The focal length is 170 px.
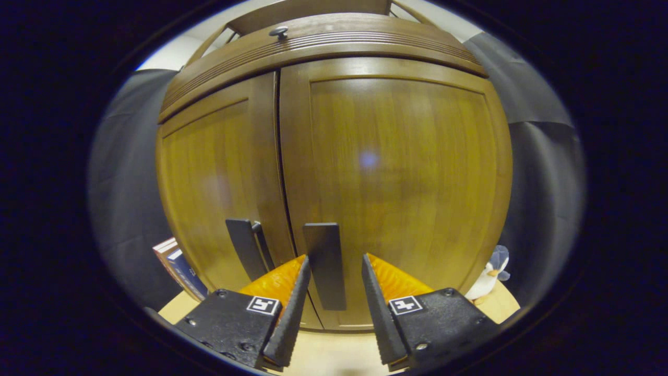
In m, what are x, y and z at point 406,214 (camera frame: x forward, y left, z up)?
(0.164, -0.075, -0.027)

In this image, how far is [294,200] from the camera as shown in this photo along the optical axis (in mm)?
166

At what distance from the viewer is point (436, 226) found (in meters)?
0.166

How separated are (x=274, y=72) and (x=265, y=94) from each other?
1.37 inches

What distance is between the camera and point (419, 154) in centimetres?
14.6

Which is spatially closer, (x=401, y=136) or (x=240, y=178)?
(x=401, y=136)

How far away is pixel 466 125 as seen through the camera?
5.17 inches

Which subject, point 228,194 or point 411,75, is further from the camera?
point 228,194

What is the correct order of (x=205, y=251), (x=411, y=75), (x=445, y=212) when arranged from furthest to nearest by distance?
(x=205, y=251) > (x=445, y=212) > (x=411, y=75)

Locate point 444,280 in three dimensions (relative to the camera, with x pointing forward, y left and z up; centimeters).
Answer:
(19.2, -17.8, -16.4)

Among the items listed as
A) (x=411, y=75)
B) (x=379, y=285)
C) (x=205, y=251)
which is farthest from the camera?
(x=205, y=251)

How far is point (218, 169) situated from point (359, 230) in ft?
0.596

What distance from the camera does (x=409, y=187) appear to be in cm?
15.6

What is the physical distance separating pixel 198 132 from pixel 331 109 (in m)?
0.177

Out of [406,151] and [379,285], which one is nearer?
[379,285]

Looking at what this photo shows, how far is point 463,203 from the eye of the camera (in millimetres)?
156

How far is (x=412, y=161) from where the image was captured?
14.9 centimetres

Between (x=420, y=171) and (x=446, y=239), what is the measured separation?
0.361ft

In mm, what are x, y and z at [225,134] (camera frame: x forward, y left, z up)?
(152, 126, 75)

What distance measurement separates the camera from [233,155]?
158 millimetres

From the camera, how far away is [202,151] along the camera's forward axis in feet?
0.521

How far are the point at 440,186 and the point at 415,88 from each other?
0.399ft

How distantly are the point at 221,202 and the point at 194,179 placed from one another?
6.1 centimetres
